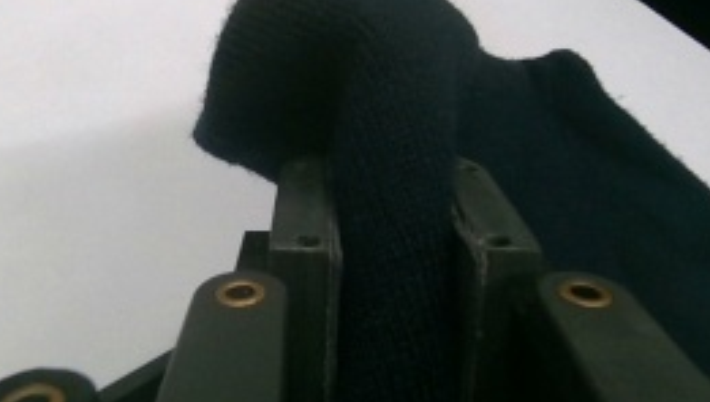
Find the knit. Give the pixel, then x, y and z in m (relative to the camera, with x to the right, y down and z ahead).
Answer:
(382, 115), at (0.004, -0.013, 0.092)

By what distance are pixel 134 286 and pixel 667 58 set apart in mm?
369

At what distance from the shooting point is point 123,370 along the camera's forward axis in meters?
0.169

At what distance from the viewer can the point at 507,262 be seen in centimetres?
7.7

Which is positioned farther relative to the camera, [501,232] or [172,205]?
[172,205]

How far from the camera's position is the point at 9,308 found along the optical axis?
170 mm

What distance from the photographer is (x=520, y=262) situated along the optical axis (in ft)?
0.254

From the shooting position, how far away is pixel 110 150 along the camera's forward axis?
0.217m

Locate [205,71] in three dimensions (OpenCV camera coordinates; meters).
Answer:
(-0.068, -0.058, 0.260)

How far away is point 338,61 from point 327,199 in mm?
24

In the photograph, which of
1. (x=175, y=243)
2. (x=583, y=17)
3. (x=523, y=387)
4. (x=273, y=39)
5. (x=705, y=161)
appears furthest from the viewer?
(x=583, y=17)

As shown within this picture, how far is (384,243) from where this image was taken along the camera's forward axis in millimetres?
86

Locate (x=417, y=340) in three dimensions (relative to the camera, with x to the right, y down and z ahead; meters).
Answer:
(0.008, 0.019, 0.081)

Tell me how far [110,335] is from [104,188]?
5.7 centimetres

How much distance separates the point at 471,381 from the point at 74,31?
0.804ft

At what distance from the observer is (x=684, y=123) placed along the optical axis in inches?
13.66

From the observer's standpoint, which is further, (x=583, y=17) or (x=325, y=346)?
(x=583, y=17)

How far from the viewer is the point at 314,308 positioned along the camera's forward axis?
78mm
